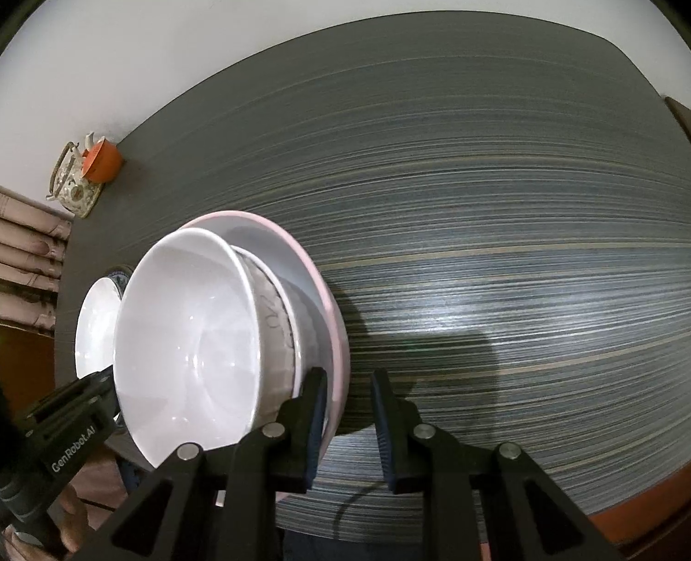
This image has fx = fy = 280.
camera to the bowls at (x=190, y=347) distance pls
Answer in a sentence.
From the lens, the bowls at (x=190, y=347) is about 14.3 cm away.
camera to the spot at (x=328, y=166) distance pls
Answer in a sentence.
From the lens, the spot at (x=328, y=166) is about 20.1 cm away.
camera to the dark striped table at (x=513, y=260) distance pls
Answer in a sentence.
From the lens, the dark striped table at (x=513, y=260) is about 14.5 cm away.
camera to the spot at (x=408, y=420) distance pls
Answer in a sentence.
From the lens, the spot at (x=408, y=420) is about 7.7 cm away.
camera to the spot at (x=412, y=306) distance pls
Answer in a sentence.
From the lens, the spot at (x=412, y=306) is about 15.8 cm away.
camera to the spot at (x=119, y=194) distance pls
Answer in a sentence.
From the lens, the spot at (x=119, y=194) is about 33.0 cm away.
